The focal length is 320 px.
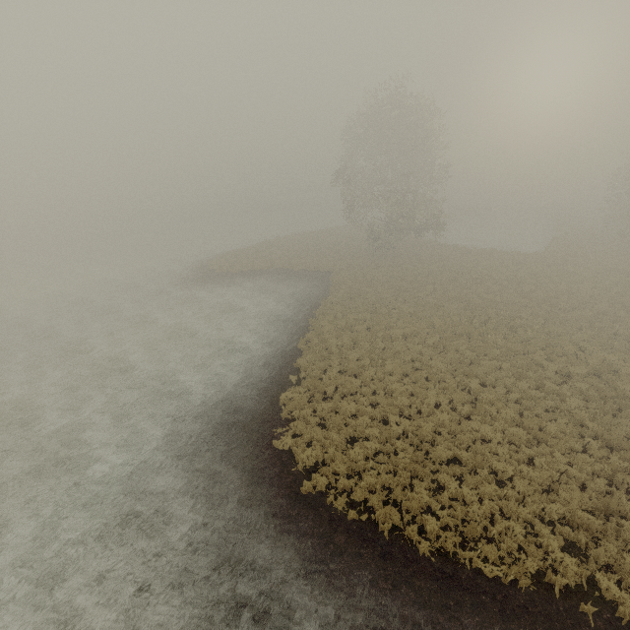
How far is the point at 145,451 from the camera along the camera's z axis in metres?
13.7

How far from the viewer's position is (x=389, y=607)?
27.5 ft

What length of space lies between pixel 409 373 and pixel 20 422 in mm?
20302

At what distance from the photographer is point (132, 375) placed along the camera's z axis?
1917 centimetres

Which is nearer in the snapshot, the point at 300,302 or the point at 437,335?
the point at 437,335

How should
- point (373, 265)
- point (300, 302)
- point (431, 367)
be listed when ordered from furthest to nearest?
point (373, 265) > point (300, 302) > point (431, 367)

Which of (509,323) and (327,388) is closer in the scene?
(327,388)

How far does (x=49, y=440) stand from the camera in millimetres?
14734

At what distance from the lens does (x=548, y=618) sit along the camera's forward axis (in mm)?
7969

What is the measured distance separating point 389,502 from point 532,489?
482 centimetres

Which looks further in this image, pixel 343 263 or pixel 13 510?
pixel 343 263

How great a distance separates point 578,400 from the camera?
14.1m

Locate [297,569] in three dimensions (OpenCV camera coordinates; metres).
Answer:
(-0.51, 7.51, 9.30)

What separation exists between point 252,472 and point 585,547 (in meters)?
10.9

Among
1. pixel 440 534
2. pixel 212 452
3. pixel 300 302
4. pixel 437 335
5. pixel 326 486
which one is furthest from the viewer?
pixel 300 302

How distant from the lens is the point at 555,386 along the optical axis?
15.0m

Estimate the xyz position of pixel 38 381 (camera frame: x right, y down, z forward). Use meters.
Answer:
(-16.78, 4.04, 19.14)

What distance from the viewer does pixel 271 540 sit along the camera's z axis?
33.0 feet

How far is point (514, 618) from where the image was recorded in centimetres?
801

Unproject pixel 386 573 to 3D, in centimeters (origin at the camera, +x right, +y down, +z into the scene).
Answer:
(205, 742, 905)
